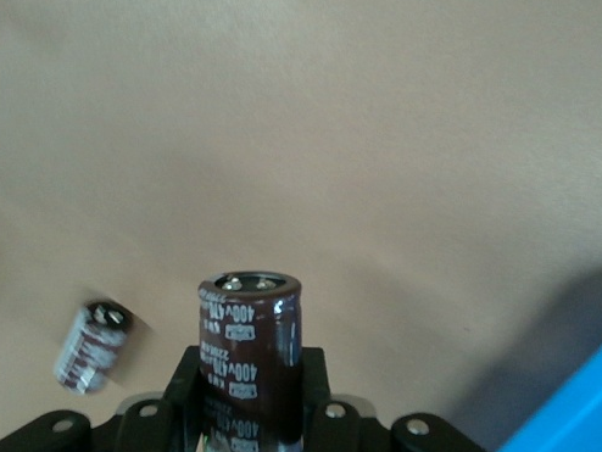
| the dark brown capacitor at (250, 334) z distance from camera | 13.3 cm |
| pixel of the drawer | Drawer not visible |
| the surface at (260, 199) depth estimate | 24.9 cm |
